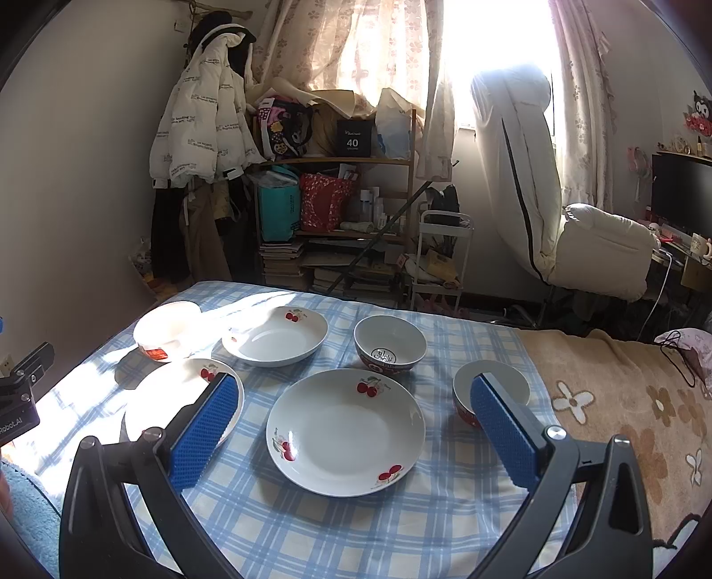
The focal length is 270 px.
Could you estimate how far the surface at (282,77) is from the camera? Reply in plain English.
In camera coordinates, the surface at (282,77) has a depth of 1072 millimetres.
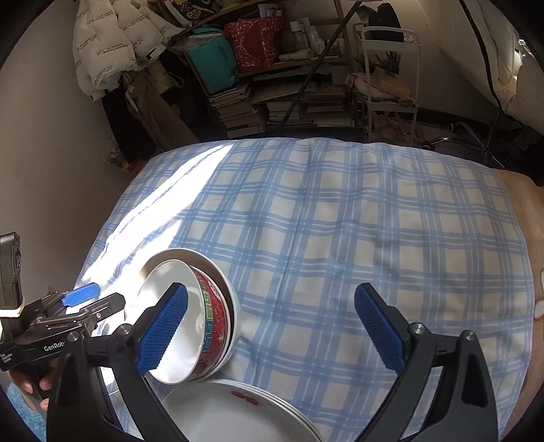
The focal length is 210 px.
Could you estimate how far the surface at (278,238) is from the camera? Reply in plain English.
In camera coordinates, the surface at (278,238) has a depth of 243 millimetres.
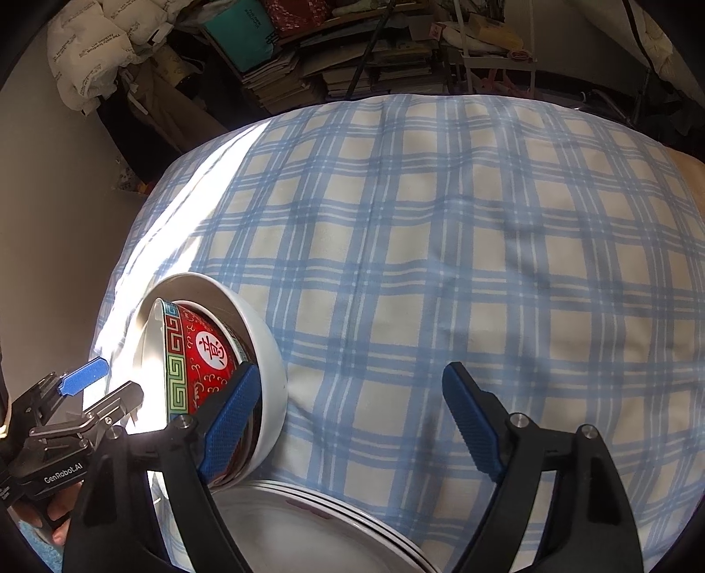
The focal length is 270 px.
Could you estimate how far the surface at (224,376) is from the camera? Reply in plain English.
In camera coordinates, the surface at (224,376) has a depth of 118 millimetres.
